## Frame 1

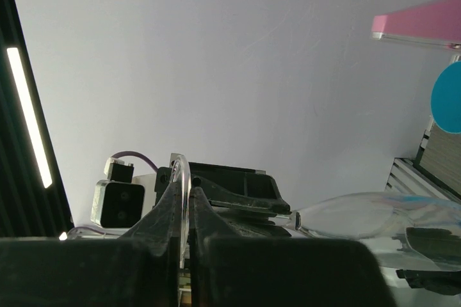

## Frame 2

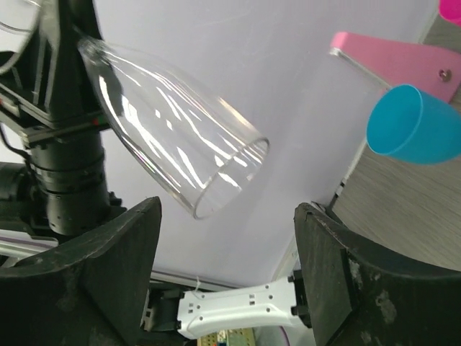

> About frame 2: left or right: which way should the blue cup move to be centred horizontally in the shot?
Left.
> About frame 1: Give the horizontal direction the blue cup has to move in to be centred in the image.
Left.
